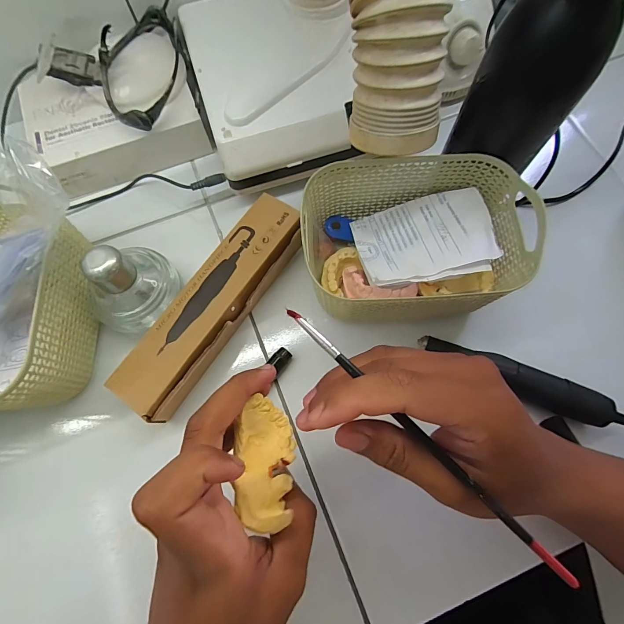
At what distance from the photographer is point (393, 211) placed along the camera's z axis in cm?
31.3

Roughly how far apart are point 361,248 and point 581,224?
28.8cm

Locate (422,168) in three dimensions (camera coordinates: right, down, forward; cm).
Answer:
(9.1, -11.8, 28.7)

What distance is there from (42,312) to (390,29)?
29.2cm

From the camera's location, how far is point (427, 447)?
0.538 ft

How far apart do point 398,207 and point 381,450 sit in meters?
0.22

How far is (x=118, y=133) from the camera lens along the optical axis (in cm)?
33.8

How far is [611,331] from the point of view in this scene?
16.18 inches

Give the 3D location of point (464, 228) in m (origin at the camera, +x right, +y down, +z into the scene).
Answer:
(0.124, -0.068, 0.282)

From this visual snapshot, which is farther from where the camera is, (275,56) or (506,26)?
(275,56)

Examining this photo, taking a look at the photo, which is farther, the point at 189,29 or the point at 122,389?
the point at 189,29

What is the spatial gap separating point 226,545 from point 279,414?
7.1 cm

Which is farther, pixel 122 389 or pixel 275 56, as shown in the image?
pixel 275 56

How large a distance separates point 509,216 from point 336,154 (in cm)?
16.1

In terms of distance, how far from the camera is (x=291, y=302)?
0.33 meters

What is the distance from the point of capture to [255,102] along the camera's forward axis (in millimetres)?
319

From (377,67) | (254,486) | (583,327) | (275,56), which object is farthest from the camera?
(583,327)

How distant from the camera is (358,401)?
15.1 cm

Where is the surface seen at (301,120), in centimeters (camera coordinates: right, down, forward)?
(-1.0, -16.9, 30.8)

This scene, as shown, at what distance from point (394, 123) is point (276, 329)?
190 millimetres

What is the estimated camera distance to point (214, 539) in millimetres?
140

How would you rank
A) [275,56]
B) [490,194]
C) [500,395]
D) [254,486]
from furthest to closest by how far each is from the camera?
[275,56] → [490,194] → [254,486] → [500,395]

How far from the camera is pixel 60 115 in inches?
13.76
